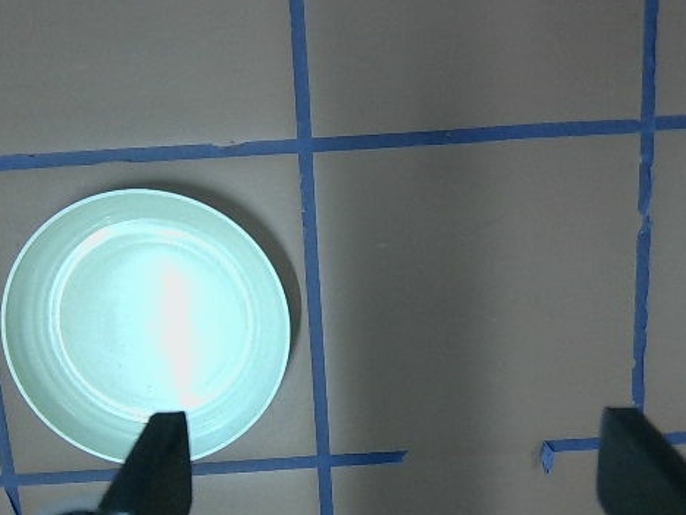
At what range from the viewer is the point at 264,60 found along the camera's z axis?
45.9 centimetres

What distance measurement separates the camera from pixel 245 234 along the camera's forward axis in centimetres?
45.8

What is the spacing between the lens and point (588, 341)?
50.3cm

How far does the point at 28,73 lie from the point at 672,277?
0.470 m

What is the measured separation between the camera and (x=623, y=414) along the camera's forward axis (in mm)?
140

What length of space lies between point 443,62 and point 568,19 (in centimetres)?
8.7

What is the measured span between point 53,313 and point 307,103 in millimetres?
231

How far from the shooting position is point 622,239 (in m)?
0.489

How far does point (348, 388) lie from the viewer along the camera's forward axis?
1.660 feet

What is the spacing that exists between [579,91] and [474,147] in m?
0.080

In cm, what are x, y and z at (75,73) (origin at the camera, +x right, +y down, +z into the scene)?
(-17.9, -12.3, 45.9)

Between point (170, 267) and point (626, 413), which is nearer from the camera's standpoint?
point (626, 413)

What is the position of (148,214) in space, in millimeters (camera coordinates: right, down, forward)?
(-132, -29, 465)

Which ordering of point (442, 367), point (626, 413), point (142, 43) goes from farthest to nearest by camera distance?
point (442, 367), point (142, 43), point (626, 413)

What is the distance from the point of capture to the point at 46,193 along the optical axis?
18.63 inches

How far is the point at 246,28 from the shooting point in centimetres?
45.5

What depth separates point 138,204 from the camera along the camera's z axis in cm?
46.1

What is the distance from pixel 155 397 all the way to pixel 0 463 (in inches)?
5.21

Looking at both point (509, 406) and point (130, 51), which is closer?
point (130, 51)

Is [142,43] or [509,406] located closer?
[142,43]

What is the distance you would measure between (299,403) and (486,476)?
0.155m

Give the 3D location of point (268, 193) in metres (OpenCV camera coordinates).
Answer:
(-0.052, -0.044, 0.477)

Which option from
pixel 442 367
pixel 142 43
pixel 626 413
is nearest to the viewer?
pixel 626 413
